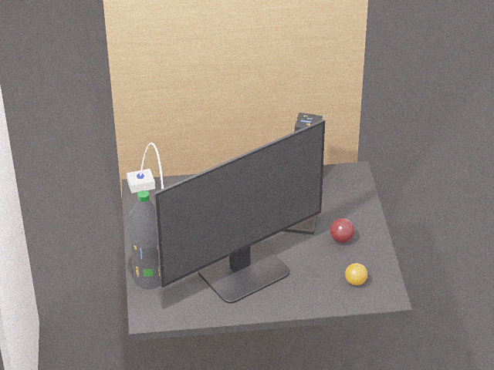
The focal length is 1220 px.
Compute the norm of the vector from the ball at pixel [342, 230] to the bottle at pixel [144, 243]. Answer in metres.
0.58 m.
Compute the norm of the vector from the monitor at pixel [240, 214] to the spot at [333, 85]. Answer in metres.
0.76 m.
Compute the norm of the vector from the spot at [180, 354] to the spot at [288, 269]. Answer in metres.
0.74 m.
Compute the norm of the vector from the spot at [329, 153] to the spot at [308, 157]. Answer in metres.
0.73 m.
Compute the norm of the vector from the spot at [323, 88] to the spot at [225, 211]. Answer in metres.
0.80 m.
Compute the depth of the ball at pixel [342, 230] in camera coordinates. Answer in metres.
3.49 m.
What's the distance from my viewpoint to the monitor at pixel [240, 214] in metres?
3.29 m.
